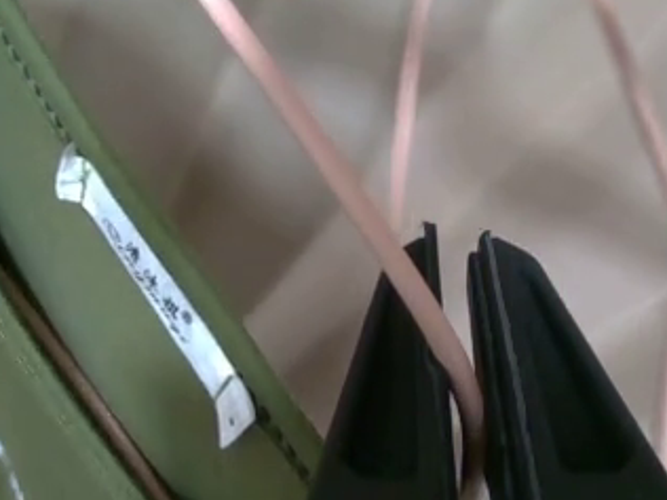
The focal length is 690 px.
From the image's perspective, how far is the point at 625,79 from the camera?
0.433 m

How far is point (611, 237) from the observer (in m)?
0.549

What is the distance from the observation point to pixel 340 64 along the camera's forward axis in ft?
1.524

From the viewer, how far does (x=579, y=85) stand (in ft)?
1.453

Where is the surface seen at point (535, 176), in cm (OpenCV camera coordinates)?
(15.4, -5.6, 51.1)

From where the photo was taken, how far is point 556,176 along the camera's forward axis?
508 millimetres

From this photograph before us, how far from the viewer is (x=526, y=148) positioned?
0.493m

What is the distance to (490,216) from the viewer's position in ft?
1.811

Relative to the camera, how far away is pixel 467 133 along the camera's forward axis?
49.2 centimetres

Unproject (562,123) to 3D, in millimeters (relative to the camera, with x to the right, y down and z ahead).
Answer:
(161, -89, 471)

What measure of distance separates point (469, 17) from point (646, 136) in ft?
0.511

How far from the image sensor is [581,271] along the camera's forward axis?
58.4 centimetres

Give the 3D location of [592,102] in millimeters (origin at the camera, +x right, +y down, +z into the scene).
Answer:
(175, -100, 452)

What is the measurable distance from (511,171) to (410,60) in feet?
0.417

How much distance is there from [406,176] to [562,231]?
0.140 m
